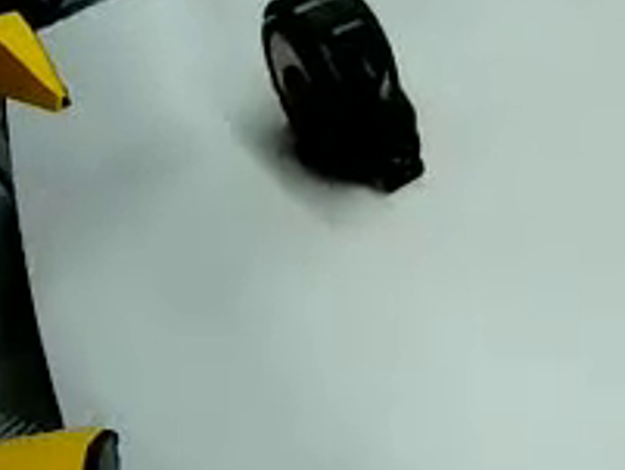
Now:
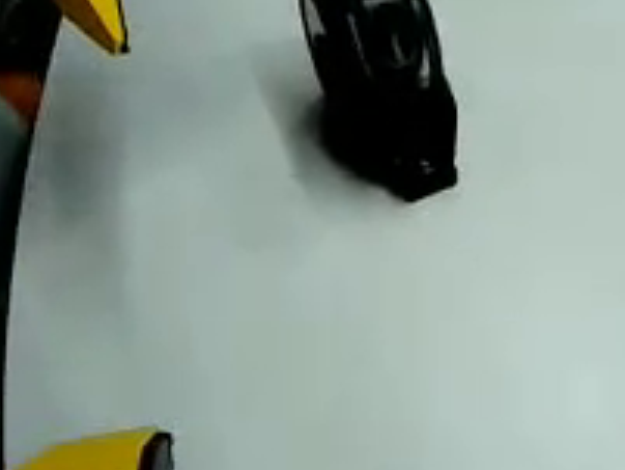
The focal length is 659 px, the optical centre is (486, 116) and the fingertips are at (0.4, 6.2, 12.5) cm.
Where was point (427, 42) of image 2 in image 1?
[386, 60]
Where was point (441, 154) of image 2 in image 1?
[411, 150]
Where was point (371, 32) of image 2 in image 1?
[343, 56]
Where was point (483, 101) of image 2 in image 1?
[435, 105]
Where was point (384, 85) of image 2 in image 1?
[355, 100]
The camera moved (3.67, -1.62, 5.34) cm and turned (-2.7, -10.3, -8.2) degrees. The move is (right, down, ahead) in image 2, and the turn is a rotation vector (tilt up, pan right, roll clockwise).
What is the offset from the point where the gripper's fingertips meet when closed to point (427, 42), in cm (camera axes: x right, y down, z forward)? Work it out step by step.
In image 1: (386, 60)
Lens distortion: small
Corrected for the turn = (386, 60) rotated by (2.7, 10.3, 8.2) degrees = (516, 24)
Parallax in x = 516 - 427 = 89 px
Pixels from centre = 516 - 486 = 30 px
Depth = (focal length * move right - pixels from centre * move ahead) / parallax = (659 * 3.67 - 30 * 5.34) / 89 = (2418.53 - 160.2) / 89 = 2258.33 / 89 = 25.4 cm
Right of the camera = (x - centre x) * depth / focal length = (427 - 486) * 25.4 / 659 = -2.3 cm
Down from the camera = (y - centre y) * depth / focal length = (42 - 116) * 25.4 / 659 = -2.9 cm
From the fingertips = (right, down, depth) - fingertips = (-2.3, -2.9, 25.4) - (0.4, 6.2, 12.5) = (-2.7, -9.1, 12.9) cm
Between the fingers? no
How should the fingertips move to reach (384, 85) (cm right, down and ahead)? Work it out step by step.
In image 1: (355, 100)
Lens distortion: small
Corrected for the turn = (355, 100) rotated by (2.7, 10.3, 8.2) degrees = (480, 60)
Parallax in x = 480 - 384 = 96 px
Pixels from centre = 480 - 486 = -6 px
Depth = (focal length * move right - pixels from centre * move ahead) / parallax = (659 * 3.67 - (-6) * 5.34) / 96 = (2418.53 - (-32.04)) / 96 = 2450.57 / 96 = 25.5 cm
Right of the camera = (x - centre x) * depth / focal length = (384 - 486) * 25.5 / 659 = -3.9 cm
Down from the camera = (y - centre y) * depth / focal length = (85 - 116) * 25.5 / 659 = -1.2 cm
From the fingertips = (right, down, depth) - fingertips = (-3.9, -1.2, 25.5) - (0.4, 6.2, 12.5) = (-4.3, -7.4, 13.0) cm
Between the fingers? no
